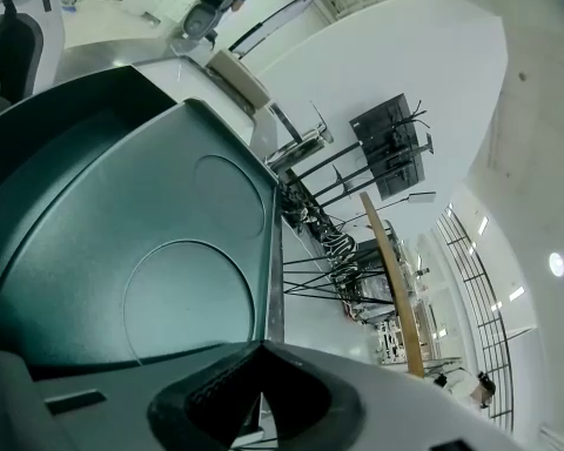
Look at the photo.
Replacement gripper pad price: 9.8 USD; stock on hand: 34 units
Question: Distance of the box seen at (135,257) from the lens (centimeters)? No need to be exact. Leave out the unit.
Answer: 7

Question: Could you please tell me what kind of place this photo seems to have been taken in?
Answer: It appears to be a bright indoor workspace, such as a lab or workshop, with white walls.

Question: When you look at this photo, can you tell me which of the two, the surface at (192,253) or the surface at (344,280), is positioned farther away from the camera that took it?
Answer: surface at (344,280)

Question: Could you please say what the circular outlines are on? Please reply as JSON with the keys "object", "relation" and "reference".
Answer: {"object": "circular outlines", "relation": "on", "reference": "dark green tray-like surface"}

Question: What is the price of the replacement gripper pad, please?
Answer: 9.8 USD

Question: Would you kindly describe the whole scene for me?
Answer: This is a tilted, wide-angle view of a bright indoor workspace, with a dark green tray-like surface marked with circular outlines filling much of the left side. Beyond it are a dark screen on a stand, a tangle of cables, a wooden-edged board or tabletop and some equipment. A person is partly visible near the lower right, close to a large gridded window or railing.

